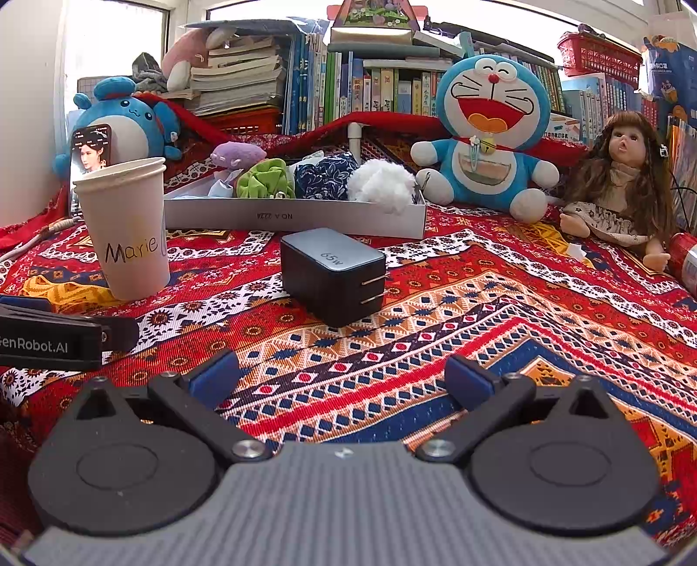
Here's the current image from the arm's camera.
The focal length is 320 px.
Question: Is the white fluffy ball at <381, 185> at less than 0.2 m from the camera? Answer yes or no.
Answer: no

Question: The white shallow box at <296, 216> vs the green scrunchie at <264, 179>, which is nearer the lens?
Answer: white shallow box

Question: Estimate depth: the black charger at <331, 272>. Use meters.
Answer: 0.179

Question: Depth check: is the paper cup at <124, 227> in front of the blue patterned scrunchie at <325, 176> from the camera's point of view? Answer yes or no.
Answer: yes

